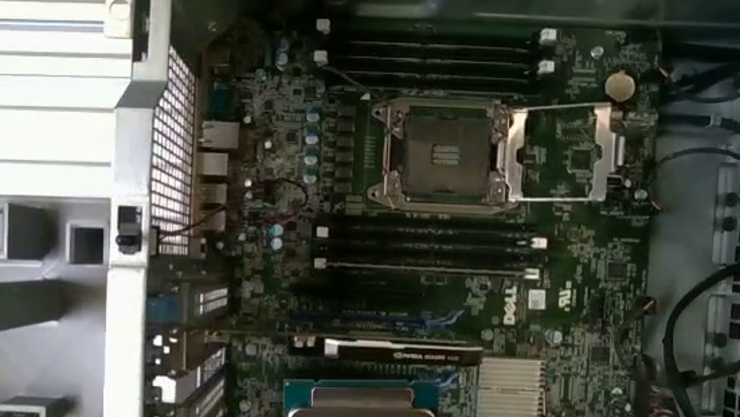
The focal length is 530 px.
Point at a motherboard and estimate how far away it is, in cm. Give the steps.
Location: (442, 207)
Endpoints: (208, 245), (646, 254)
Apparent size = sqrt((646 - 208)^2 + (254 - 245)^2) = 438 px
Physical size ≈ 29.9 cm
Distance = focal length * physical size / apparent size = 530 * 29.9 / 438 = 36.2 cm
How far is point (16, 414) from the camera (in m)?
0.372
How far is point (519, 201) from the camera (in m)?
0.348
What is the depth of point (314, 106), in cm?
36.2
